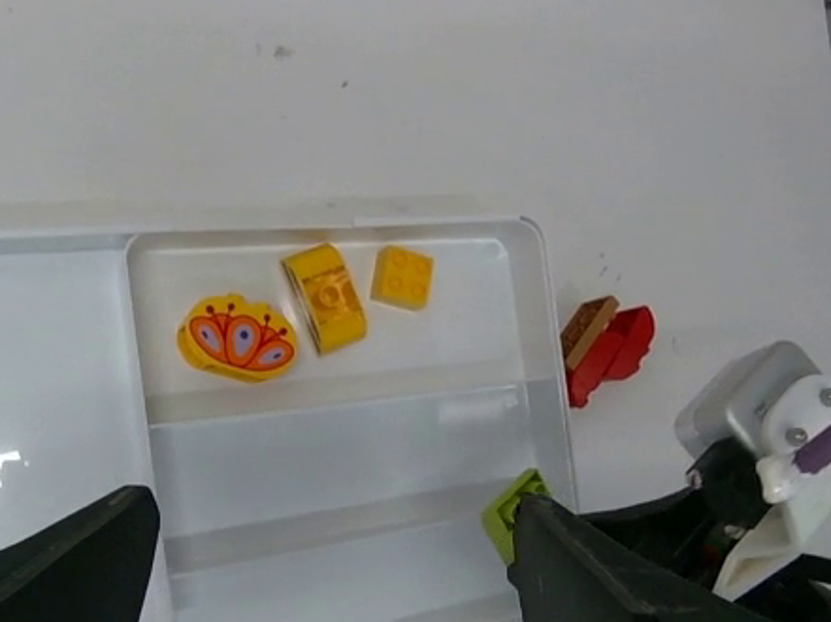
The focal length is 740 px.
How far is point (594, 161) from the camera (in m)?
0.545
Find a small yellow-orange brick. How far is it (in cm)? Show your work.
Location: (402, 278)
Opposite edges: (373, 270), (430, 284)
Apparent size = √((430 - 373)² + (284 - 270)²) = 59 px
Physical size ≈ 3.6 cm
Distance = focal length · physical size / apparent size = 740 · 3.6 / 59 = 45.2 cm
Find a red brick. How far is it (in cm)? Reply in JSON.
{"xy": [620, 353], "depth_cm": 50.9}
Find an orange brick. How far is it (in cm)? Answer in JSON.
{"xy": [586, 323], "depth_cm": 51.4}
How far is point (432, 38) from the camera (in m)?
0.495
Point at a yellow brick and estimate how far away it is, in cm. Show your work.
Location: (326, 298)
Opposite edges: (308, 250), (347, 344)
Apparent size = √((347 - 308)² + (344 - 250)²) = 102 px
Physical size ≈ 6.0 cm
Distance = focal length · physical size / apparent size = 740 · 6.0 / 102 = 43.5 cm
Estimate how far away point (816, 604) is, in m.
0.259
